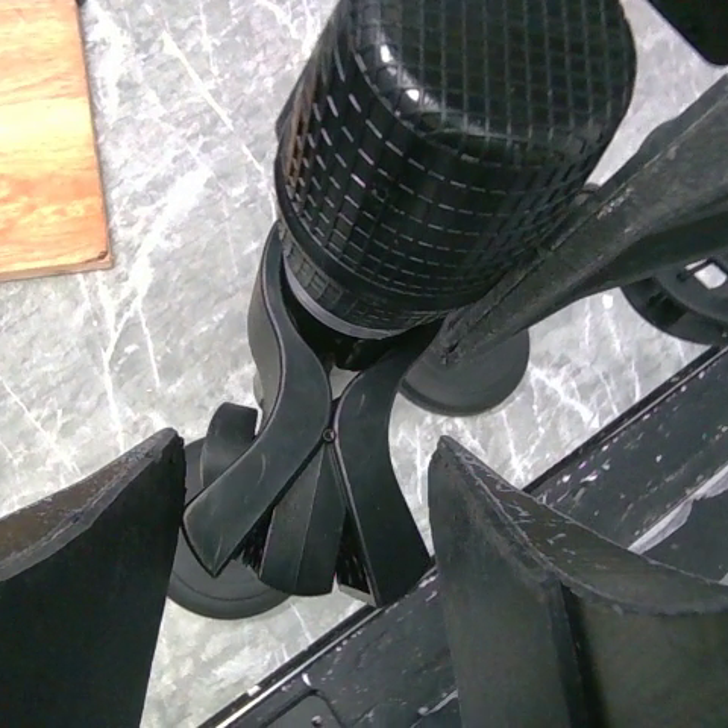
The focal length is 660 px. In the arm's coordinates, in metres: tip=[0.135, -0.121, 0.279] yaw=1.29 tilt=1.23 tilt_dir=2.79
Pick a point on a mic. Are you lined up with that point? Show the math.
Mic: at (451, 120)
Going straight down, the gripper lands at: (308, 444)
Gap right in the picture: about 0.002 m
Gap up in the picture: about 0.017 m
Picture right, in the arm's axes = (cos(yaw), sin(yaw)) = (cos(1.29), sin(1.29)) = (0.277, 0.961)
Picture up, in the arm's axes = (-sin(yaw), cos(yaw)) = (-0.961, 0.277)
Move = gap right * picture right + gap up * picture up = 0.002 * (0.277, 0.961) + 0.017 * (-0.961, 0.277) = (-0.016, 0.007) m
Target = tip + move = (0.135, -0.121) + (-0.016, 0.007) = (0.119, -0.114) m
Distance to move = sqrt((-0.016)^2 + 0.007^2) = 0.017 m
Lined up (within 0.02 m)? 0.017 < 0.02, so yes
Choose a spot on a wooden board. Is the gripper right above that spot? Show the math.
Wooden board: at (17, 166)
Going straight down, the gripper lands at: (308, 444)
Gap right in the picture: about -0.166 m
Gap up in the picture: about 0.236 m
Picture right, in the arm's axes = (cos(yaw), sin(yaw)) = (cos(1.29), sin(1.29)) = (0.277, 0.961)
Picture up, in the arm's axes = (-sin(yaw), cos(yaw)) = (-0.961, 0.277)
Move = gap right * picture right + gap up * picture up = -0.166 * (0.277, 0.961) + 0.236 * (-0.961, 0.277) = (-0.273, -0.094) m
Target = tip + move = (0.135, -0.121) + (-0.273, -0.094) = (-0.138, -0.215) m
Distance to move = sqrt((-0.273)^2 + (-0.094)^2) = 0.289 m
Lined up (within 0.02 m)? 0.289 >= 0.02, so no
